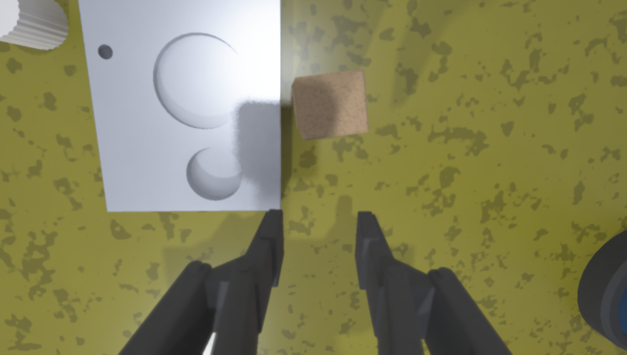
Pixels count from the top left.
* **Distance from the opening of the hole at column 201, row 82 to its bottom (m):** 0.005
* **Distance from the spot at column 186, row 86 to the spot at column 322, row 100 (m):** 0.085
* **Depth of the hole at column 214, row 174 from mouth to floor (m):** 0.009
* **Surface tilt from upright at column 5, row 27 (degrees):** 90
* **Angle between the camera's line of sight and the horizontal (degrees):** 75
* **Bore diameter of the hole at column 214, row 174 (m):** 0.029
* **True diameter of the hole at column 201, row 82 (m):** 0.045
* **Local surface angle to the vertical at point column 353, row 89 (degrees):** 90
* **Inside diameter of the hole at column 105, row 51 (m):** 0.007
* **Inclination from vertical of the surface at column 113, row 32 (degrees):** 90
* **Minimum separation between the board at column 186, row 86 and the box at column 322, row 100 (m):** 0.005
